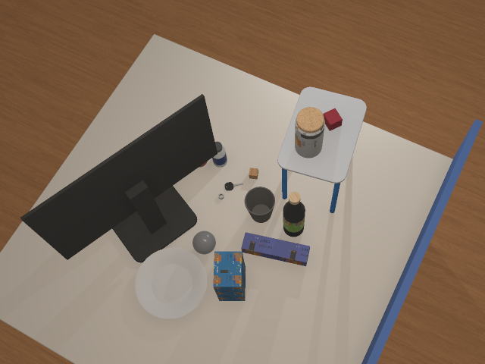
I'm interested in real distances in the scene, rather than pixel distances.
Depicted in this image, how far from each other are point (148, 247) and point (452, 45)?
68.33 inches

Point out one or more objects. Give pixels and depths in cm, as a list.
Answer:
- block (333,119): 158.2 cm
- plate (170,283): 173.5 cm

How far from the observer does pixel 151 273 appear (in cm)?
174.6

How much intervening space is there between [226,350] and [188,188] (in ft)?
1.624

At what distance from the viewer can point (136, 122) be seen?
1.959 m

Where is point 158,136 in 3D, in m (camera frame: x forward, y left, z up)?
(1.459, 0.200, 0.108)

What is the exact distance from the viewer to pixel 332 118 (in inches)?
62.34

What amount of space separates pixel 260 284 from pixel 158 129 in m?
0.560

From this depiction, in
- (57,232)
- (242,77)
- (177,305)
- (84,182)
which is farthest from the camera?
(242,77)

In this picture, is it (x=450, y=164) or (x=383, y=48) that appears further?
(x=383, y=48)

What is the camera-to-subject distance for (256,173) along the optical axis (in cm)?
183.2

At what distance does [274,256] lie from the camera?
1720 millimetres

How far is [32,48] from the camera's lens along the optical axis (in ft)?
9.433

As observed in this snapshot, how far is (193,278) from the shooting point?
68.26 inches

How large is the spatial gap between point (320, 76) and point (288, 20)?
34.5 centimetres

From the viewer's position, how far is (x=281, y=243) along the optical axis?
67.90 inches

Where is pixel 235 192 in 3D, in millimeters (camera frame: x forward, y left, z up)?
(1838, 22, -33)

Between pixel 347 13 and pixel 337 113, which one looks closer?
pixel 337 113
